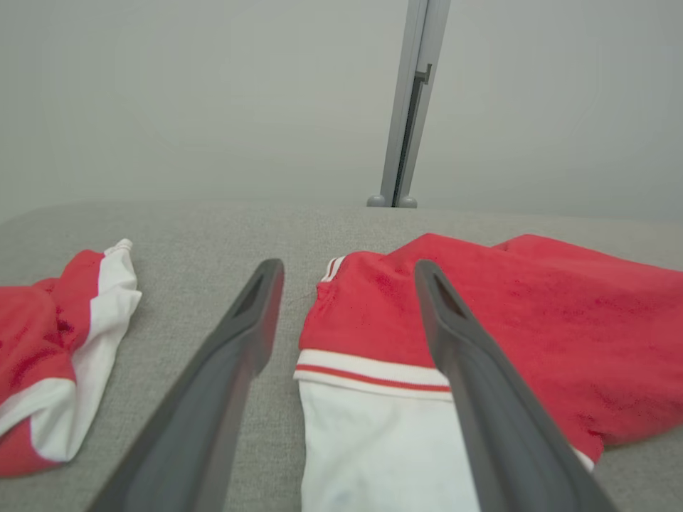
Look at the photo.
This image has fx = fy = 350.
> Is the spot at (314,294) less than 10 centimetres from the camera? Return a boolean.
False
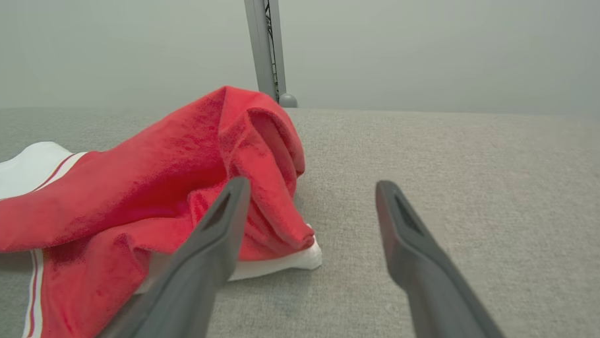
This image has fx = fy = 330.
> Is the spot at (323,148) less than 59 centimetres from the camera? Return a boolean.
True
